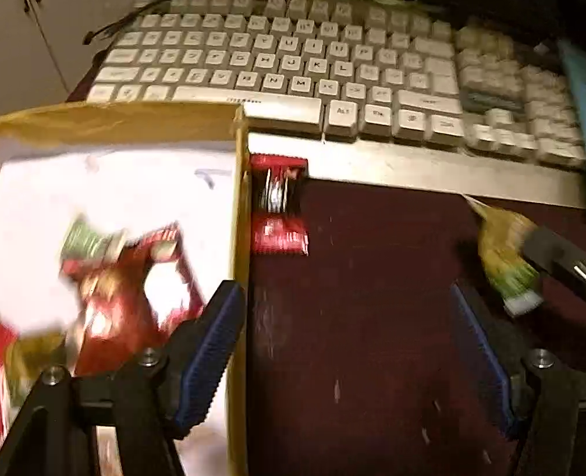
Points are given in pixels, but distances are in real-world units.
How far is the point at <270, 156> away from the point at <169, 234>?
Straight-line distance, the point at <270, 156> to the point at <169, 234>: 77mm.
Report the depth value at the point at <171, 211>.
In camera coordinates, the point at <171, 211> has a depth of 205mm.
Figure out whether the point at <501, 249> or the point at <181, 159> is nearer the camera.
Of the point at <181, 159> and the point at <501, 249>, nearest the camera position is the point at <501, 249>.
farther from camera: the point at <270, 156> or the point at <165, 254>?
Of the pair the point at <270, 156> and the point at <165, 254>, the one farther out is the point at <270, 156>.
If I'm looking through this camera, how far away is the point at <357, 259>?
Measured from the camera, the point at <357, 259> is 201mm away.
Give me the range from the camera to the point at <169, 234>.
The estimated depth of the point at <169, 234> from the camera is 196mm.
What distance is there between the point at <181, 159> and the point at <171, 211>?
Measured in 3D, the distance from the point at <181, 159> to the point at <171, 211> is 37mm.
Measure the point at <357, 259> to the point at <165, 254>, straight line.
Between the point at <357, 259> and the point at <165, 254>, the distance is 106mm.
